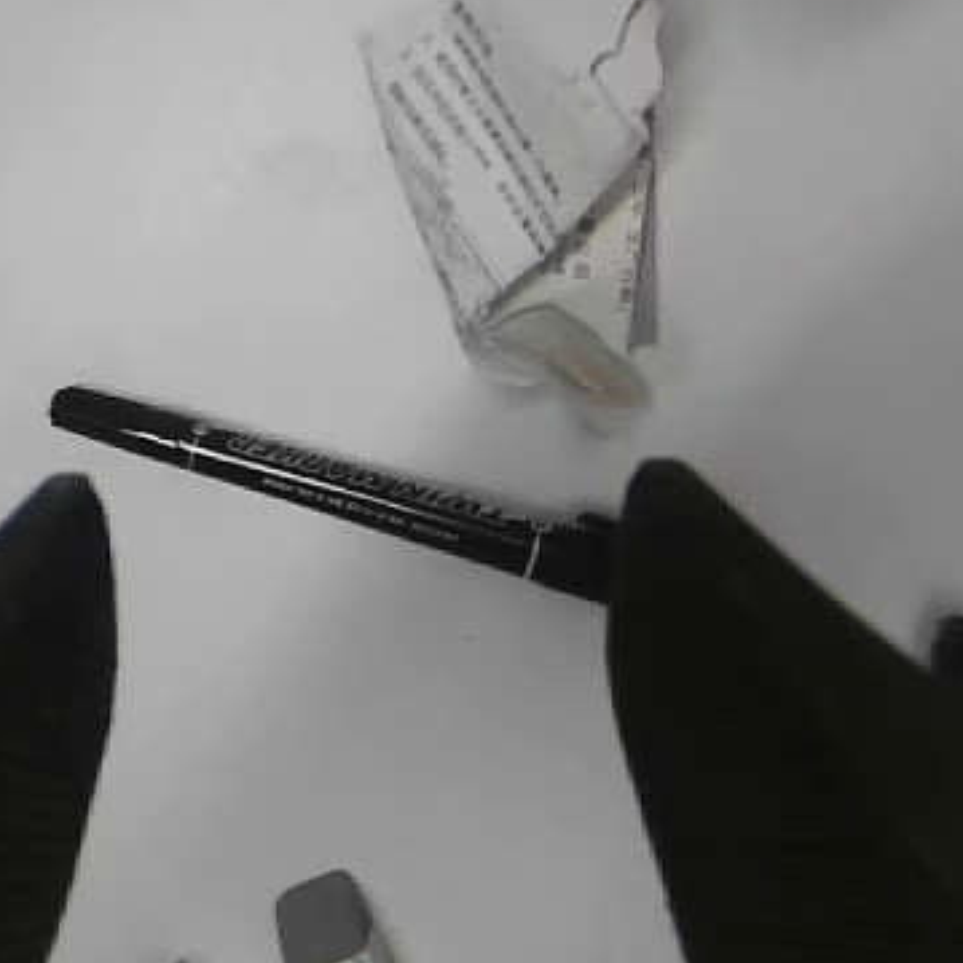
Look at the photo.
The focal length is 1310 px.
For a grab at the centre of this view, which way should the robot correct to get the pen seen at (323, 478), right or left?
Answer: Left.
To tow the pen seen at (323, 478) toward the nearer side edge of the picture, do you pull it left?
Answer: Yes.
